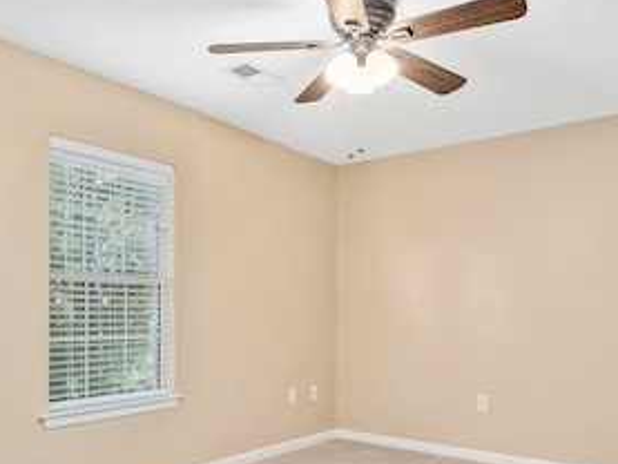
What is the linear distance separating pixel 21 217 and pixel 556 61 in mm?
2882

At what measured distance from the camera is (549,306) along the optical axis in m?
4.45

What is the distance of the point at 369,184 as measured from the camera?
5.40 metres

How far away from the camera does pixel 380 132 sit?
465 centimetres

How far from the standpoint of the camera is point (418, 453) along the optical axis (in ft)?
15.5

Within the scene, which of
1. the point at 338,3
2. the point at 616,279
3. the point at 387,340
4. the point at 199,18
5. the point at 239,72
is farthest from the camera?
the point at 387,340

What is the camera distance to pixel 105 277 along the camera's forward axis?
11.4 ft

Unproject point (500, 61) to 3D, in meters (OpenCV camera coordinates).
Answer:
(0.96, -0.85, 3.44)

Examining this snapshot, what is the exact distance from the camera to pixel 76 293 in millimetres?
3306

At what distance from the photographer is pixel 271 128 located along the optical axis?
14.9 ft

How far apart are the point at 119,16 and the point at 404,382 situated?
3479mm

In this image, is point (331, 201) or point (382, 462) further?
point (331, 201)

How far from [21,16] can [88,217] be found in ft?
3.56

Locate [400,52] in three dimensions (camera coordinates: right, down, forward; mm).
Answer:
(349, -701, 2654)

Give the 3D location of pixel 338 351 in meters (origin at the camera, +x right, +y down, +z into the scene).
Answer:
(0.24, 1.08, 5.36)

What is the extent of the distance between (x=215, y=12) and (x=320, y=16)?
464mm

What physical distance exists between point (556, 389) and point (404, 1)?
9.53 feet

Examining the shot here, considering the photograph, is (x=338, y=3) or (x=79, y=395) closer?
(x=338, y=3)

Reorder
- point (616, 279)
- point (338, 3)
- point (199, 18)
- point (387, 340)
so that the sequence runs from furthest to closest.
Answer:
point (387, 340) → point (616, 279) → point (199, 18) → point (338, 3)

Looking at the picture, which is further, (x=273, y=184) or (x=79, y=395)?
(x=273, y=184)

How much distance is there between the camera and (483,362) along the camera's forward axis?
465 centimetres

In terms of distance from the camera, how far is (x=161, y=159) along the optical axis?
3.87 meters

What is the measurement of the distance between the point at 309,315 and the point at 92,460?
232 centimetres
